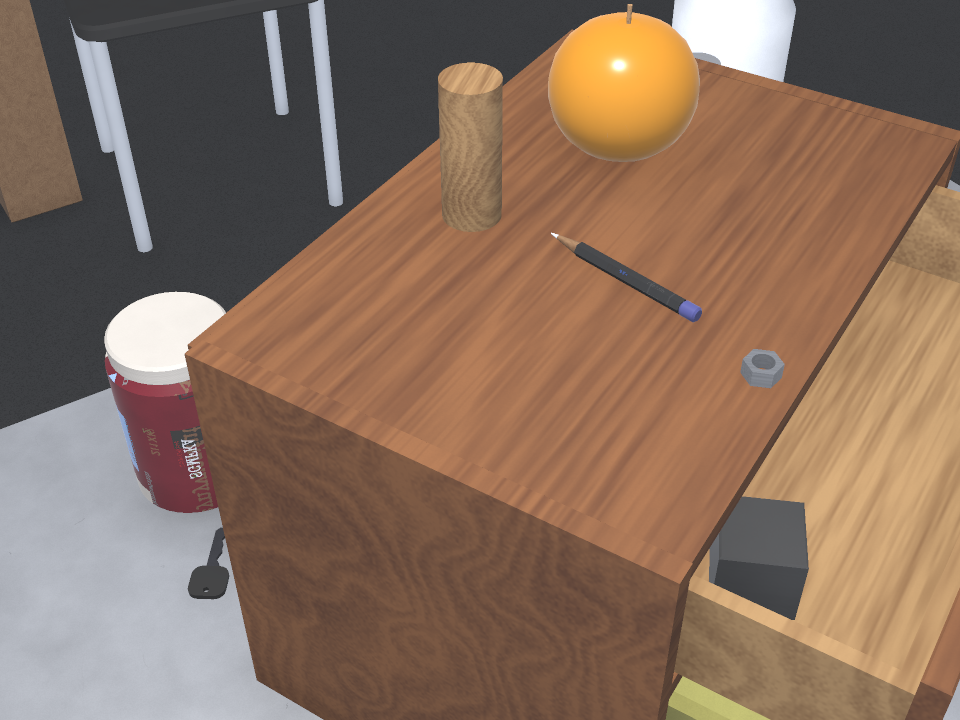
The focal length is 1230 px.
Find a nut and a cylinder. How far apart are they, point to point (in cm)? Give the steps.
Nut: pixel (764, 362), depth ≈ 55.5 cm
Cylinder: pixel (471, 145), depth ≈ 60.2 cm
Difference in the image plane ≈ 17.0 cm
Depth difference = 60.2 - 55.5 = 4.7 cm
Total distance = √(difference in the image plane² + depth difference²) = √(17.0² + 4.7²) = 17.6 cm
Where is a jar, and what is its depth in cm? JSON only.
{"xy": [162, 397], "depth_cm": 76.2}
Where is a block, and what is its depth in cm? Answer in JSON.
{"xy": [763, 554], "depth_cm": 53.2}
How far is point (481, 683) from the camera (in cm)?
59.4
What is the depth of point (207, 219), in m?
2.395
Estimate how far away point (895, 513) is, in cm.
59.9
